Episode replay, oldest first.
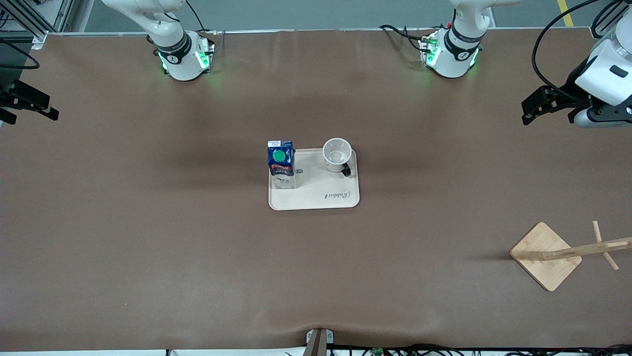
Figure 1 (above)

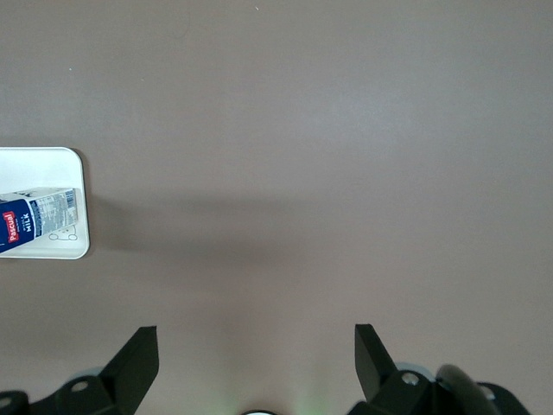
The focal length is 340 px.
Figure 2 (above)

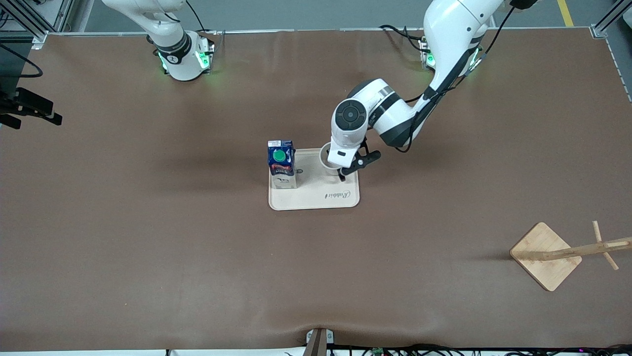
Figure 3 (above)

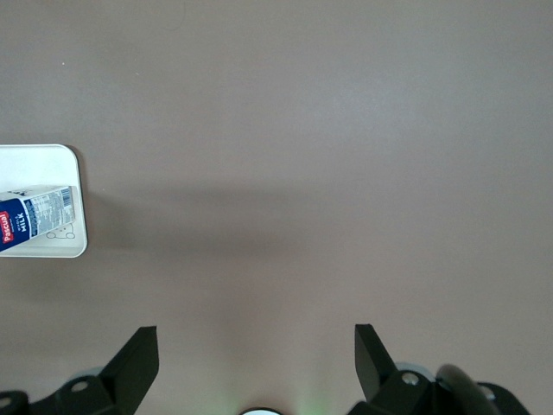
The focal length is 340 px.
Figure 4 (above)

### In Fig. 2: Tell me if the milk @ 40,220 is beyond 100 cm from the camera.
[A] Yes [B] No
B

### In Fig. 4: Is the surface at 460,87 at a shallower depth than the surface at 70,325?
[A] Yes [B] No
A

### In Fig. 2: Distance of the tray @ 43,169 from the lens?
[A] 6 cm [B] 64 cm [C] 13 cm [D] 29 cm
B

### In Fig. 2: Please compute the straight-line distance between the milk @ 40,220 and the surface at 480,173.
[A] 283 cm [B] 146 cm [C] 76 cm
C

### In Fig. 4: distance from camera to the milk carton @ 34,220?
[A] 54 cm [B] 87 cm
A

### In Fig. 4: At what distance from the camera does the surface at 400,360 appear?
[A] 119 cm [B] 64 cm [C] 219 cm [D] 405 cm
B

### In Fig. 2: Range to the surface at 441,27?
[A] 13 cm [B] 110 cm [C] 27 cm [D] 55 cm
D

